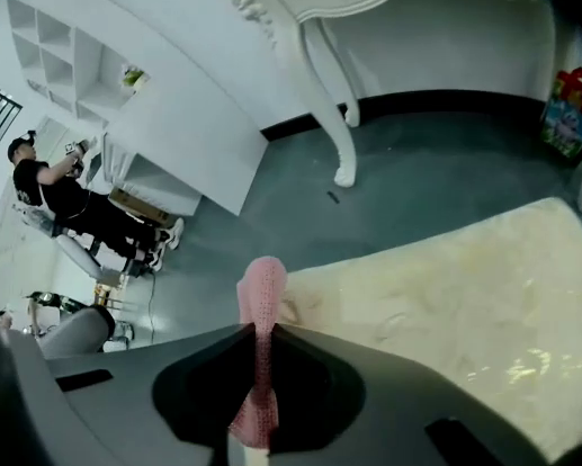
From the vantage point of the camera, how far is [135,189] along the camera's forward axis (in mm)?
907

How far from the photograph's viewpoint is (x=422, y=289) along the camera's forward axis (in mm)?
90

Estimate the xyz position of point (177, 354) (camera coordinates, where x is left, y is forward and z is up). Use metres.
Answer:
(0.047, 0.052, -0.051)

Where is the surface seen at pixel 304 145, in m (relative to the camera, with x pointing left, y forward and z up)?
(-0.082, 0.889, 0.477)

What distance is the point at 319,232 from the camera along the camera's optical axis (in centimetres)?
64.4

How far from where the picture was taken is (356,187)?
64.1 cm

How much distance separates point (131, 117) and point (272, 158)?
29.63 inches

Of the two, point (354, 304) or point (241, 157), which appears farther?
point (241, 157)

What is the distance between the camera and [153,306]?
3.683ft

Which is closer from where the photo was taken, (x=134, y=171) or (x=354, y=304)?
(x=354, y=304)

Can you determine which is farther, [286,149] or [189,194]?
[189,194]

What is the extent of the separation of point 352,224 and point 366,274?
1.673ft

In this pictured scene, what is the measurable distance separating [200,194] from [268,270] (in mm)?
1436

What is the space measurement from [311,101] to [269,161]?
25.61 inches

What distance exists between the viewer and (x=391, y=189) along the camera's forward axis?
56.8 centimetres

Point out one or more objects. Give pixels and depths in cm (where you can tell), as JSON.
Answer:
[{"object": "pink cloth", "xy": [265, 287], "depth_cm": 10.1}, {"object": "cushioned seat", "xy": [450, 298]}]

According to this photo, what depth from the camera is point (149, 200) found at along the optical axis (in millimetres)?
1115

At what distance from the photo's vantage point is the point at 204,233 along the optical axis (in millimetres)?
1060
